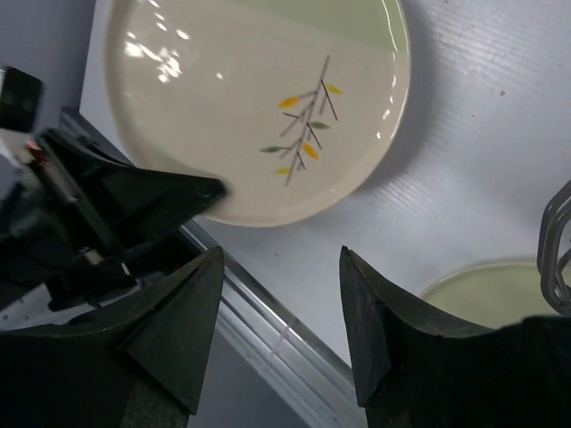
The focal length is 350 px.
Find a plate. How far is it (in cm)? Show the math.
Pixel: (274, 98)
Edges: (111, 113), (401, 113)
Span in pixels = 401 - 111 = 290 px
Physical span ≈ 21.0 cm
Distance from the camera = focal length * physical span / span in pixels = 350 * 21.0 / 290 = 25.3 cm
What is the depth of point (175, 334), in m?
0.090
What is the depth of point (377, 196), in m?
0.307
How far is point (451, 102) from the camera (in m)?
0.262
